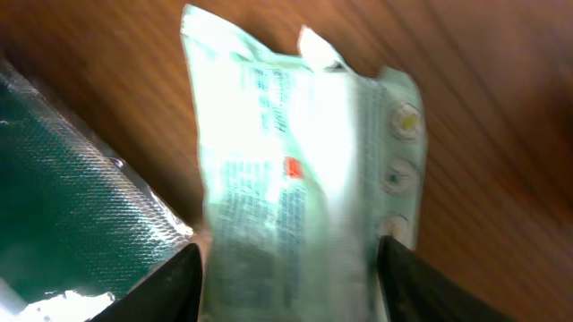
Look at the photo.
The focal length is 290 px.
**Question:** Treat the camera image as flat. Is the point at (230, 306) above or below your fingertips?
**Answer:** Below

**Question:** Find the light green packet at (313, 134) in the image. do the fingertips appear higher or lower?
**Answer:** Lower

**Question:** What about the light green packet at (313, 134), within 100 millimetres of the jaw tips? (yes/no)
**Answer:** Yes

